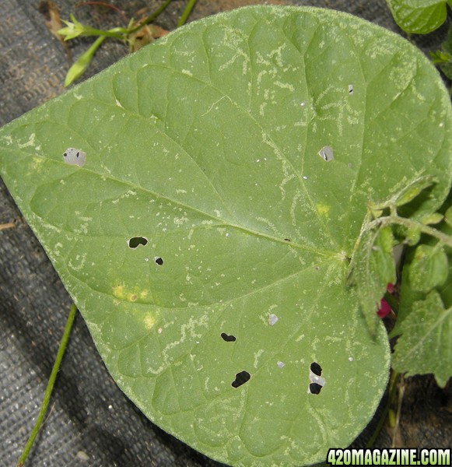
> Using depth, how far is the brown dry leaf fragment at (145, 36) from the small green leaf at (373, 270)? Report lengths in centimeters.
Close to 12.0cm.
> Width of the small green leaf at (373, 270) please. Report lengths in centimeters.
1.0cm or so.
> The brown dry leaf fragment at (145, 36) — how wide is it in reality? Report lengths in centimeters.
Approximately 0.7cm.
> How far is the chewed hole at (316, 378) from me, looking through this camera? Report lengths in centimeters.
22.2cm.
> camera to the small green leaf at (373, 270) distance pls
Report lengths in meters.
That's 0.202m.
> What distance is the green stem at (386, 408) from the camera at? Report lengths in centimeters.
The depth is 26.6cm.
